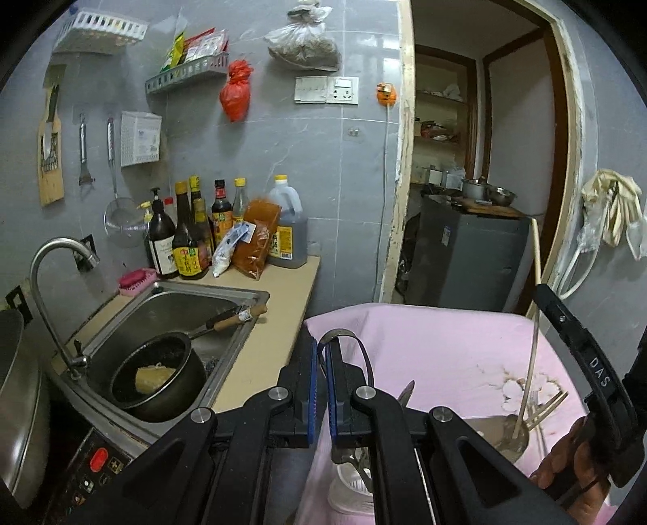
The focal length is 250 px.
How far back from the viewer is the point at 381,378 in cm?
36.5

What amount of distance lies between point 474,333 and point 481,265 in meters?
0.836

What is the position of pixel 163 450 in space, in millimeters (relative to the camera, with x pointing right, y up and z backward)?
(-42, -45, -45)

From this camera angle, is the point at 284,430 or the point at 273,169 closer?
the point at 284,430

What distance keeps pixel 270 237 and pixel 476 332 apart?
548mm

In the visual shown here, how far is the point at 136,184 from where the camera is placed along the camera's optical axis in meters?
0.548

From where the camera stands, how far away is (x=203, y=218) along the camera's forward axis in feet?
2.130

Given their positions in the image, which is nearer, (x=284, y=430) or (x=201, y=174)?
(x=284, y=430)

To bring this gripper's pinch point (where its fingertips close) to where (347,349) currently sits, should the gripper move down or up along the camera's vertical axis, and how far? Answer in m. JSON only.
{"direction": "down", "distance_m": 0.071}

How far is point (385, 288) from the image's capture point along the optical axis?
0.815 m

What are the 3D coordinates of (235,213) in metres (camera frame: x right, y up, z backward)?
(-0.254, 0.206, -0.704)

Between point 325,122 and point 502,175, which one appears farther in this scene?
point 502,175

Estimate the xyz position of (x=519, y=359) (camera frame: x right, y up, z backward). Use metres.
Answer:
(0.428, -0.166, -0.385)

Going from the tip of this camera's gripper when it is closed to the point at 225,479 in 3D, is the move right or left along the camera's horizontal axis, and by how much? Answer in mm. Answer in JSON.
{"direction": "left", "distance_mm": 21}

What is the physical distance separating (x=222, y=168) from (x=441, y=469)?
816mm

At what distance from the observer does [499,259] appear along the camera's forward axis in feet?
3.495

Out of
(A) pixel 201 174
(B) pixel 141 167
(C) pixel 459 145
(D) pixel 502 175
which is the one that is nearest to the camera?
(B) pixel 141 167

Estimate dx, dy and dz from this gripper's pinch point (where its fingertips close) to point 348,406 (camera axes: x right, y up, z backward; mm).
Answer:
(10, -6, 57)

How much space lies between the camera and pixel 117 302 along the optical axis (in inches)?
20.05

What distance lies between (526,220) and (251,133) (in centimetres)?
134.8

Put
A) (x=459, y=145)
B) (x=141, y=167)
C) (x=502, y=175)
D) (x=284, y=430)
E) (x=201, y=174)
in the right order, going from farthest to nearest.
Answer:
1. (x=459, y=145)
2. (x=502, y=175)
3. (x=201, y=174)
4. (x=141, y=167)
5. (x=284, y=430)

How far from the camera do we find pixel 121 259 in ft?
1.792

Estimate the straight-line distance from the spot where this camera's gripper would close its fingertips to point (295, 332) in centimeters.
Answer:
34.7

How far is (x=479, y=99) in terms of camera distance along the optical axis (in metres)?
1.238

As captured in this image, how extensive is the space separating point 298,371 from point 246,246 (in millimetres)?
586

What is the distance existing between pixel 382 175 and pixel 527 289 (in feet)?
2.801

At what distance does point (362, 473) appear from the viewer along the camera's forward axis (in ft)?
0.495
